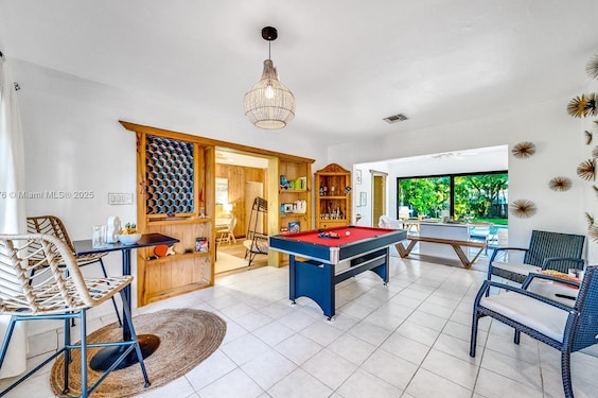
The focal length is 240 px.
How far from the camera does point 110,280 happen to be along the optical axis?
1774 mm

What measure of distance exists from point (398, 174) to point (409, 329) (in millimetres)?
6416

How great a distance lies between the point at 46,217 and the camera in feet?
8.13

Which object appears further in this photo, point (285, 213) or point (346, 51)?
point (285, 213)

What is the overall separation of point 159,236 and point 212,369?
135 centimetres

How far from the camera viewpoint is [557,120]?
346cm

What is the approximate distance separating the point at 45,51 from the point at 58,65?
233 mm

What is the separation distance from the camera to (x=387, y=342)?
237cm

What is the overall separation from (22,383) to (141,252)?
1.51 meters

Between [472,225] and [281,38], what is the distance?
524 centimetres

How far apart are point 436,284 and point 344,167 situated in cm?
314

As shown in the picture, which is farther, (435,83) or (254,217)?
(254,217)

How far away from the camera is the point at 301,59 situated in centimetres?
238

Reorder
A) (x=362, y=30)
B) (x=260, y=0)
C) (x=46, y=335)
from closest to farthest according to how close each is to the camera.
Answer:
(x=260, y=0)
(x=362, y=30)
(x=46, y=335)

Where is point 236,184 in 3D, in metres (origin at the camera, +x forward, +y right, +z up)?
(7.90, -2.02, 0.49)

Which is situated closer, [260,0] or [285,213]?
[260,0]

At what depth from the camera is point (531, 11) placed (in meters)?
1.80

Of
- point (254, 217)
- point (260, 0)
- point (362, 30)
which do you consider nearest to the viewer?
point (260, 0)

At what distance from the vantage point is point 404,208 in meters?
8.28

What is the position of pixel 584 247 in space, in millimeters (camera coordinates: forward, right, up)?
(3140, 3660, -622)

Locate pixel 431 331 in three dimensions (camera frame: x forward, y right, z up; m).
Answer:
(2.55, 1.37, -1.38)

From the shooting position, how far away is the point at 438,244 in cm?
575

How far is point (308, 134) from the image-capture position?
207 inches
